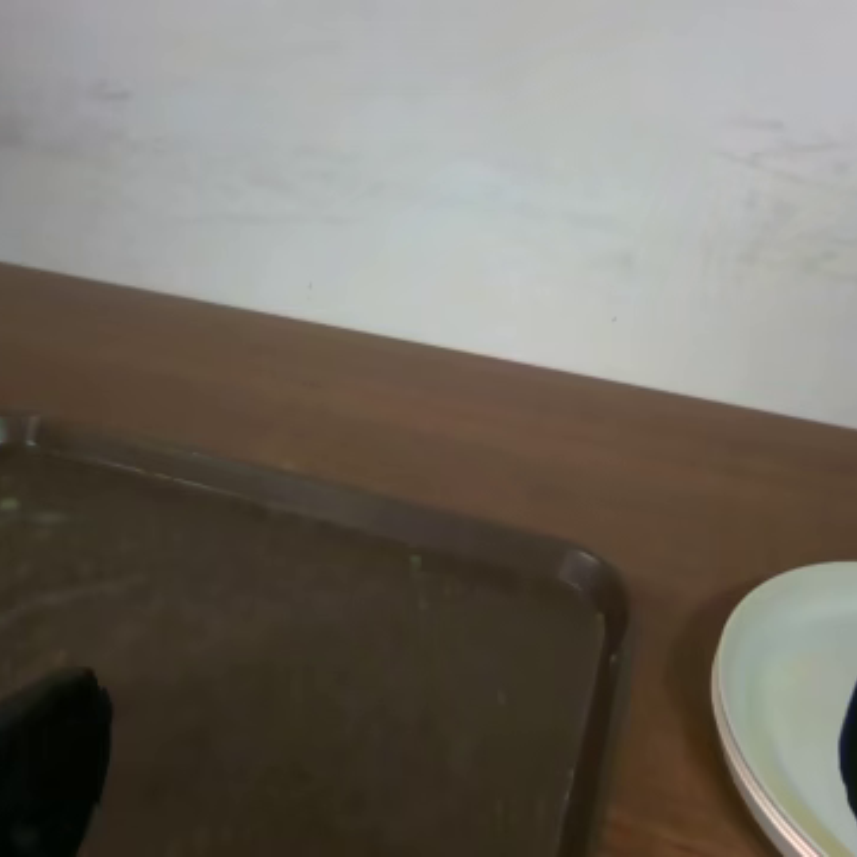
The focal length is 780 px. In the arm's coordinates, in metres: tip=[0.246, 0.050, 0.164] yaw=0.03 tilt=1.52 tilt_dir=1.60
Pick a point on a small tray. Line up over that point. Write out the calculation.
Small tray: at (348, 643)
Spot straight below the gripper: below the image
Offset right in the image ≈ -0.043 m
Offset up in the image ≈ 0.192 m
Image right, in the arm's axes = (cos(yaw), sin(yaw)) = (cos(0.03), sin(0.03)) = (1.000, 0.030)
Image up, in the arm's axes = (-sin(yaw), cos(yaw)) = (-0.030, 1.000)
Move = offset right * image right + offset up * image up = -0.043 * (1.000, 0.030) + 0.192 * (-0.030, 1.000) = (-0.049, 0.191) m
Goal = tip + move = (0.246, 0.050) + (-0.049, 0.191) = (0.197, 0.241) m
Length of the move = sqrt((-0.049)^2 + 0.191^2) = 0.197 m
Already lined up (within 0.02 m)? 0.197 >= 0.02, so no
